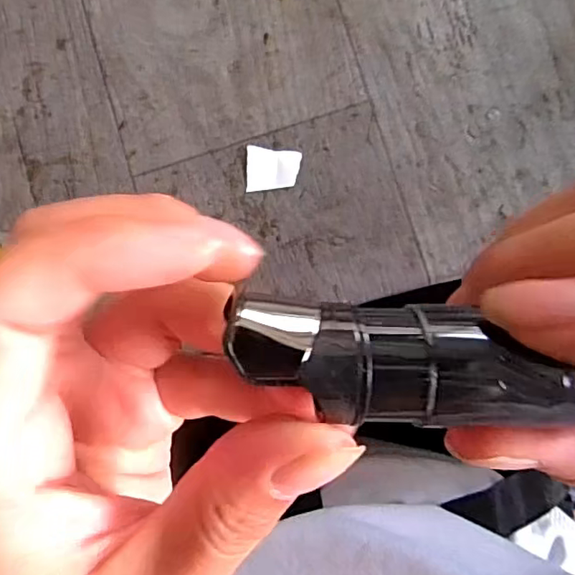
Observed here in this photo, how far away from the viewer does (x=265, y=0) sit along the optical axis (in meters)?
0.27

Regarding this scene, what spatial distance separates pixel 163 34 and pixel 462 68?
0.15 m

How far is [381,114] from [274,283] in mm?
100

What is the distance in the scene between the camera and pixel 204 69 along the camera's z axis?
0.874 ft

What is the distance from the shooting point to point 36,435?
0.342ft

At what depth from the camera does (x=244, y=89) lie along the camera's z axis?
0.879 ft

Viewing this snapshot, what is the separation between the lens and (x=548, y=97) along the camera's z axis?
27.5 centimetres

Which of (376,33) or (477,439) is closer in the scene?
(477,439)

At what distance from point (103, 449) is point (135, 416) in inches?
0.46

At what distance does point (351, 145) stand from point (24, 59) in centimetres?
17.8

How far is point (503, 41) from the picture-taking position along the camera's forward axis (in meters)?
0.27

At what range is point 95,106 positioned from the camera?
263 millimetres

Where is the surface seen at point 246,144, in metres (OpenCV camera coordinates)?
(-0.022, -0.073, 0.268)

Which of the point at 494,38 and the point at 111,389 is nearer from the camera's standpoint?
the point at 111,389

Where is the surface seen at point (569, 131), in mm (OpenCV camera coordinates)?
(135, -77, 276)

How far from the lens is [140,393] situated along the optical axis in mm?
135

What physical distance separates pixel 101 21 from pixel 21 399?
236 mm

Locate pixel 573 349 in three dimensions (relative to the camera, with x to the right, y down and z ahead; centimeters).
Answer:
(4.5, 0.9, 9.4)

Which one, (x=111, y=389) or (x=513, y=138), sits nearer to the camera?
(x=111, y=389)

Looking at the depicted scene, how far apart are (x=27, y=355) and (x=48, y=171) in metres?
0.20

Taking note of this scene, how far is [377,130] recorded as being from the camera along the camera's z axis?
27.2 cm
